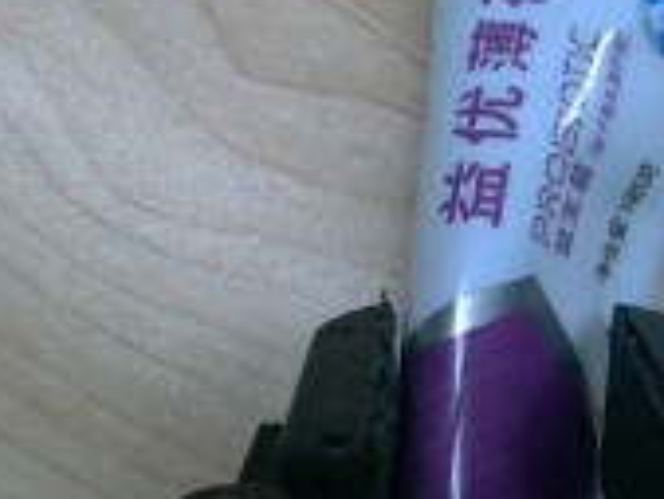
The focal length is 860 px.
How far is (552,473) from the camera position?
85mm

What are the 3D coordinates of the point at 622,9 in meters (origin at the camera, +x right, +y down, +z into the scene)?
(0.033, -0.027, 0.095)

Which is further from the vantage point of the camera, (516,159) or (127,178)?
(127,178)

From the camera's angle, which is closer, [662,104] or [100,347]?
[662,104]

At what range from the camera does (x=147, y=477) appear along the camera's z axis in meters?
0.12

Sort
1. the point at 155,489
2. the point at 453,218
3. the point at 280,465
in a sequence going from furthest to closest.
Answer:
the point at 155,489 > the point at 453,218 > the point at 280,465

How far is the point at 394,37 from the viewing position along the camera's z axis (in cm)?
12.9

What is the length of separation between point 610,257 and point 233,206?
54 millimetres

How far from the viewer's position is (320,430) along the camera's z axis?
0.07 m

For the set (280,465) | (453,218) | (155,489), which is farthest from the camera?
(155,489)

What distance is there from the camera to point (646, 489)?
0.258 ft

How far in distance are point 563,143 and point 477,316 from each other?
22mm

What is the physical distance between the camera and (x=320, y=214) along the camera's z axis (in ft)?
0.40

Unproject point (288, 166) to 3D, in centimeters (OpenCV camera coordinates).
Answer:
(-0.6, -1.2, 12.5)

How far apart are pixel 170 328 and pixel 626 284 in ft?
0.20

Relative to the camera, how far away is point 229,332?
119 mm

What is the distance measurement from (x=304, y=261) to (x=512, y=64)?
0.139ft

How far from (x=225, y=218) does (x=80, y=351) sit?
0.088 feet

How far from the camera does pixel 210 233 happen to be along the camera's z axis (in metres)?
0.12

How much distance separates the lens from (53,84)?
12.8 centimetres

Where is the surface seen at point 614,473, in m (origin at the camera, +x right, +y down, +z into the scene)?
(0.030, 0.024, 0.086)

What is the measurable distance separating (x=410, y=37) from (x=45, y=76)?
0.05 meters

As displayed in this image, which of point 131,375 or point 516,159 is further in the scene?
point 131,375
